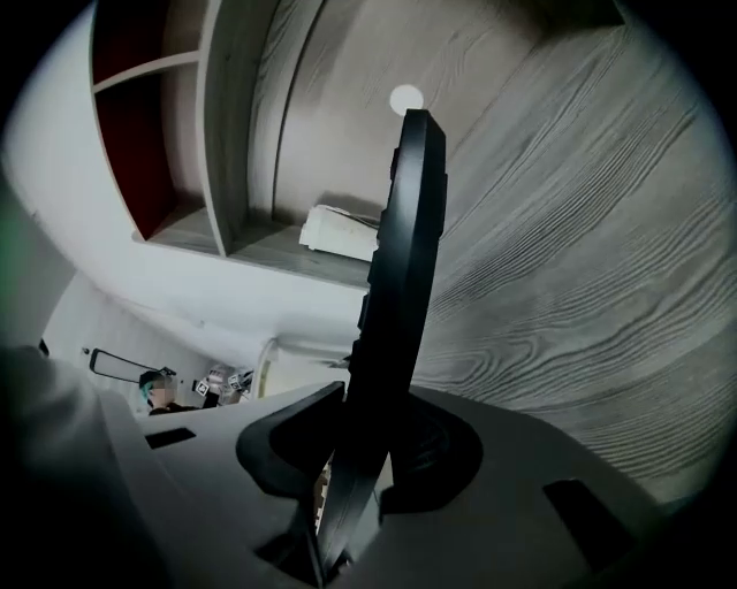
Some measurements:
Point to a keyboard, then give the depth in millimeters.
397,287, 59 millimetres
